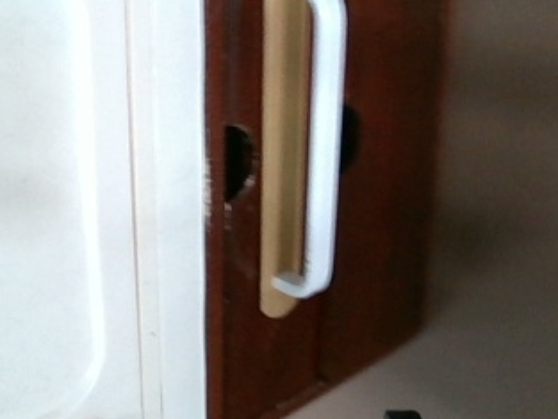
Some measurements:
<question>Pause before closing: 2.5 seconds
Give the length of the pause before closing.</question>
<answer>2.5 seconds</answer>
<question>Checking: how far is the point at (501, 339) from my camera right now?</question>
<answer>0.479 m</answer>
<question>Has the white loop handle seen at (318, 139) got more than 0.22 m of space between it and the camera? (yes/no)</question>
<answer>yes</answer>
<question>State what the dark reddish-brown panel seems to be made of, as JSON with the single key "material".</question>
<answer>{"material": "wood"}</answer>
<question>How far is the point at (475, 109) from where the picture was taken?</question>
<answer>0.449 m</answer>
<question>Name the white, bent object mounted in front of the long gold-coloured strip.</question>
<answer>a handle</answer>
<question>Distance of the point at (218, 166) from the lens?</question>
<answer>0.343 m</answer>
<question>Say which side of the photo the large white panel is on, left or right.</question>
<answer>left</answer>
